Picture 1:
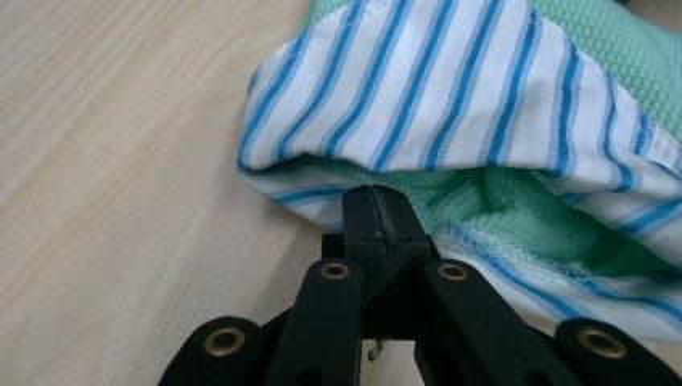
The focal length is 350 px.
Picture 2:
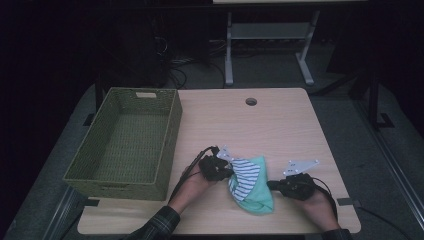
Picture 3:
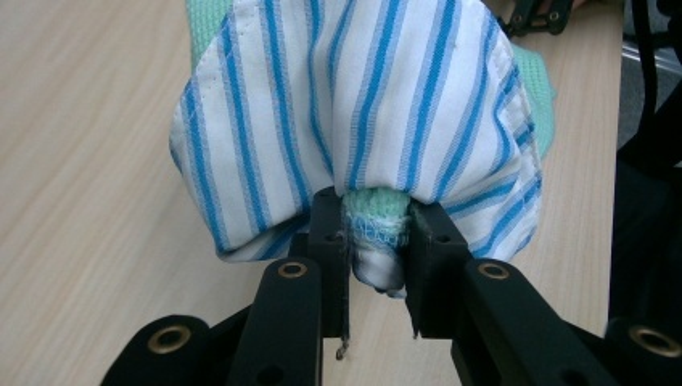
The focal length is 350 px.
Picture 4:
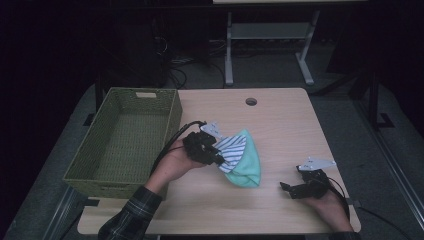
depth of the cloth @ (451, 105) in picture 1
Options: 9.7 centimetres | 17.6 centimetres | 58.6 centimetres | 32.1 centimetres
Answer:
9.7 centimetres
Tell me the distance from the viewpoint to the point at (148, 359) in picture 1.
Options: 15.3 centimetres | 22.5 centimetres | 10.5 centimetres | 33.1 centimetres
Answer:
10.5 centimetres
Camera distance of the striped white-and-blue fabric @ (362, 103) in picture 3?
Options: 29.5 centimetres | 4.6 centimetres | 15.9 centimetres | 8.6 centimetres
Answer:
8.6 centimetres
